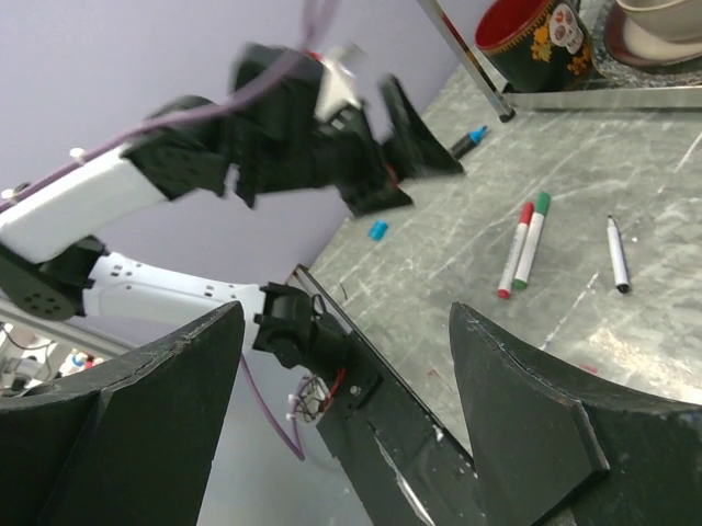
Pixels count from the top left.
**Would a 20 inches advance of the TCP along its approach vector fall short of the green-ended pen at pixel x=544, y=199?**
no

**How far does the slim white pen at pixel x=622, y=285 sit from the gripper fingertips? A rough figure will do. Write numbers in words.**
thirteen inches

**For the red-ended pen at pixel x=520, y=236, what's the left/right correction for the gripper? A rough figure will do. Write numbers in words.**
right by seven inches

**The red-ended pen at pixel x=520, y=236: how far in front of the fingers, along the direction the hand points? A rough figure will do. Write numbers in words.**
ten inches

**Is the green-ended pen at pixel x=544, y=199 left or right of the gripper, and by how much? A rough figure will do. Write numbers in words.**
right by nine inches

